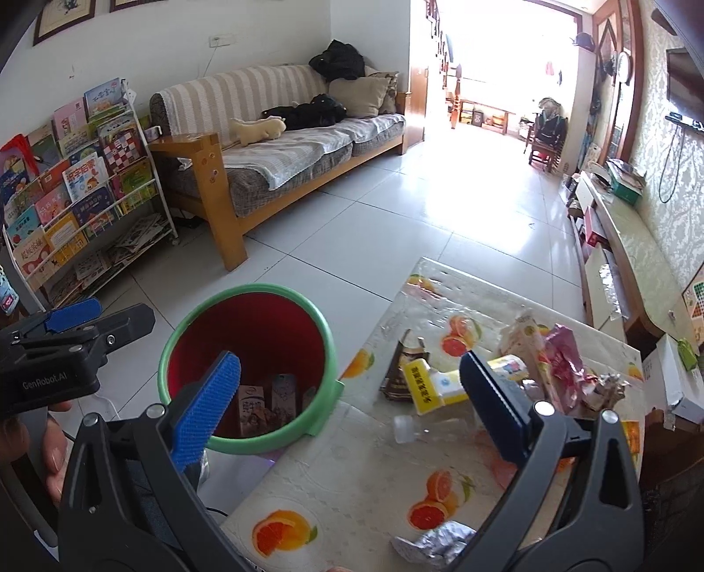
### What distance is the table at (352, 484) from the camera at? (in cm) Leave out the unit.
22.2

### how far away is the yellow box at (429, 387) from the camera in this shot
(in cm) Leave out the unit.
26.0

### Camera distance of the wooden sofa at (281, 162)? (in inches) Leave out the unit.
42.7

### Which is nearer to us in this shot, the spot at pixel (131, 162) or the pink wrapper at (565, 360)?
pink wrapper at (565, 360)

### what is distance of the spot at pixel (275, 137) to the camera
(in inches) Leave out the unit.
52.8

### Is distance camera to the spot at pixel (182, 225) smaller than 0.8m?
No.

